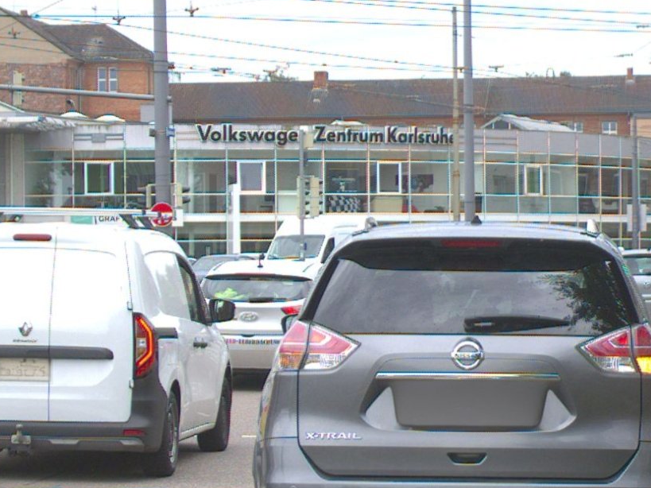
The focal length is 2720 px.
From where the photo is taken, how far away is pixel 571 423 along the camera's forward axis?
1038 centimetres

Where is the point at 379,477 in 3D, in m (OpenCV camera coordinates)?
(0.21, 0.89, 10.46)

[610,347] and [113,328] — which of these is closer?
[610,347]

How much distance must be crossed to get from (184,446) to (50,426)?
44.8 inches

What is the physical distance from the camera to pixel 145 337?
714 inches

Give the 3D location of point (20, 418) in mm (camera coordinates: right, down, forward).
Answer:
(-2023, 1146, 18098)

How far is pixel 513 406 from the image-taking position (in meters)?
10.4

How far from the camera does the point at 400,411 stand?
34.3 feet

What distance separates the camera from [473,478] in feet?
33.9

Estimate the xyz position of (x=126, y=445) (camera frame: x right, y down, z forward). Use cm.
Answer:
(-131, 132, 1801)

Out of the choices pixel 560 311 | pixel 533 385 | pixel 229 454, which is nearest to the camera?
pixel 533 385

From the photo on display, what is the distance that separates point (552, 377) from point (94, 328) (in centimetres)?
807

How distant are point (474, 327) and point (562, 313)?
987mm

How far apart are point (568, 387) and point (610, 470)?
1.16ft

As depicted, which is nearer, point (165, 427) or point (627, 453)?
point (627, 453)

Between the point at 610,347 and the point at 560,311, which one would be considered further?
the point at 560,311

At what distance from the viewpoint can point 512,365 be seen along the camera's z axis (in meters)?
10.4

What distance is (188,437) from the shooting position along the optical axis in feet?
61.8

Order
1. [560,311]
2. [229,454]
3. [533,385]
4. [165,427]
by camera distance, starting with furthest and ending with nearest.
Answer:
[229,454] > [165,427] > [560,311] > [533,385]

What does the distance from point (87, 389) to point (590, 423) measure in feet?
26.6

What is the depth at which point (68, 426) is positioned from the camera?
59.0 ft

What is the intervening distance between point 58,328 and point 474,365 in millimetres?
7989

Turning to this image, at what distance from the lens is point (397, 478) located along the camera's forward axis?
34.1ft
